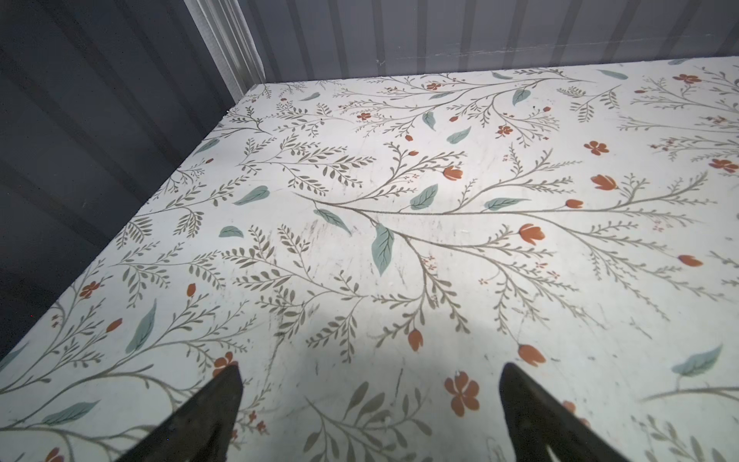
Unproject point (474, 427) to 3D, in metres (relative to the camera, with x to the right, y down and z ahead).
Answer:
(0.047, 0.082, 0.116)

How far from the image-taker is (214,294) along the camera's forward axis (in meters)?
0.17

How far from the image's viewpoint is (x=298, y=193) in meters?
0.23

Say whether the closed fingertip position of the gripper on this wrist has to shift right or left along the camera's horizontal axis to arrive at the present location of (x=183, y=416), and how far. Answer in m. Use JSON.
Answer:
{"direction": "left", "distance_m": 0.050}

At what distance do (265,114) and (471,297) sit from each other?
0.30 meters

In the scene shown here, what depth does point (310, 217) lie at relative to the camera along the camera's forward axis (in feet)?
0.68

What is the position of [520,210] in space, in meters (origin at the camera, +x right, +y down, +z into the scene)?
(0.107, -0.013, 0.183)

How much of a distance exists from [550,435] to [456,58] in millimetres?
397

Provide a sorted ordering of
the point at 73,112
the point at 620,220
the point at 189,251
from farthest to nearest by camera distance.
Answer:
the point at 73,112 → the point at 189,251 → the point at 620,220

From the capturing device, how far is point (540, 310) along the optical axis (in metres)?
0.14

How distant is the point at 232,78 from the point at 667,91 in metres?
0.52

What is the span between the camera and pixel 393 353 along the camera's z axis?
0.14m

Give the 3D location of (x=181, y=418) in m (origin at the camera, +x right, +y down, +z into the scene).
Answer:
(-0.051, 0.047, 0.070)

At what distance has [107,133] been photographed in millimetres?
250

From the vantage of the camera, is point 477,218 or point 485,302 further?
point 477,218

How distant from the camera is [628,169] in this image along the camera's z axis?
0.630 feet

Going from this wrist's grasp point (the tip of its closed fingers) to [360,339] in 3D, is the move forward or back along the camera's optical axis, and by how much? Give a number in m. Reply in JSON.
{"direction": "forward", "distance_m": 0.051}

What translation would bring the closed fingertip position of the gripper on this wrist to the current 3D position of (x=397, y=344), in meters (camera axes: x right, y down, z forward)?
(0.016, 0.007, 0.047)

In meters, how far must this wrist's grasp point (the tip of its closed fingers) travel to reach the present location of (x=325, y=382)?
0.05

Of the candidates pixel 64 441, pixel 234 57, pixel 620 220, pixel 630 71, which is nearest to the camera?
pixel 64 441

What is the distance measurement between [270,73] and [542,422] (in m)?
0.49

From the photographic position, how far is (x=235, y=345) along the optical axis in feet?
0.50

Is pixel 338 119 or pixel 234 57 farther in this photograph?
pixel 234 57

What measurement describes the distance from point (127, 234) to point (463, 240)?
0.28 meters

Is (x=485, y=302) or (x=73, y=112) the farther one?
(x=73, y=112)

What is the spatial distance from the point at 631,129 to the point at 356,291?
10.32 inches

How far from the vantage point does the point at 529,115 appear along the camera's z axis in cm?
24.7
